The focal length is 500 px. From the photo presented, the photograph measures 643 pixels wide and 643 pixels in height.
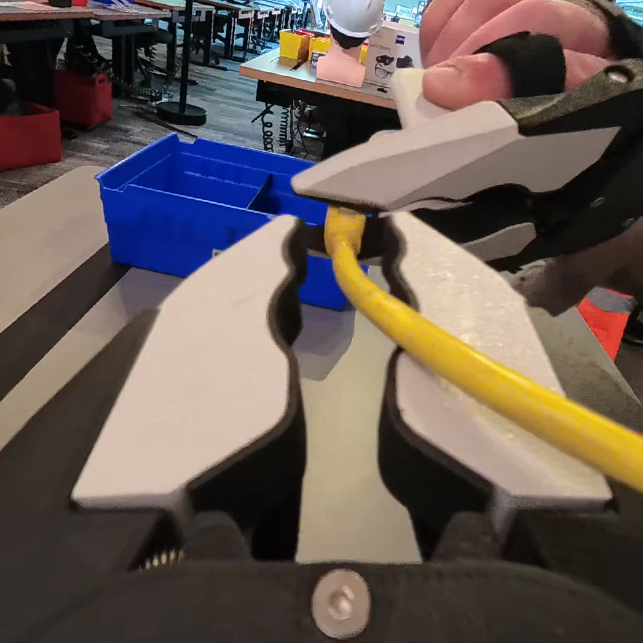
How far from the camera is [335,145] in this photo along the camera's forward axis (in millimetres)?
1843

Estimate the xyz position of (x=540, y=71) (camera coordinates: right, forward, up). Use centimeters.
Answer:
(7.1, 14.6, 8.1)

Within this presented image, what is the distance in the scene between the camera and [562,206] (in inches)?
7.07

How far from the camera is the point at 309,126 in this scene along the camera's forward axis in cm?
382.6

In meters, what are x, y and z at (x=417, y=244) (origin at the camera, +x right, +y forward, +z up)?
(0.022, 0.109, 0.018)

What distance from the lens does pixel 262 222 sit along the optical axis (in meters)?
0.496

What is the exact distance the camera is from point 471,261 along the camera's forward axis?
0.339 ft

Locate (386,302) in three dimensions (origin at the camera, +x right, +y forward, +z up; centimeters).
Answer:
(1.3, 9.2, 0.5)

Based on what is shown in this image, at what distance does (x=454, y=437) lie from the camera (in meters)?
0.071

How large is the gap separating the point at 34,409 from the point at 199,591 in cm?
38.8

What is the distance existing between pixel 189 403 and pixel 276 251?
43mm

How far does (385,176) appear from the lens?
0.435 feet

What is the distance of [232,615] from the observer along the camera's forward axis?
0.053 meters

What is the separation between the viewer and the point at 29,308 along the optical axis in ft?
1.557
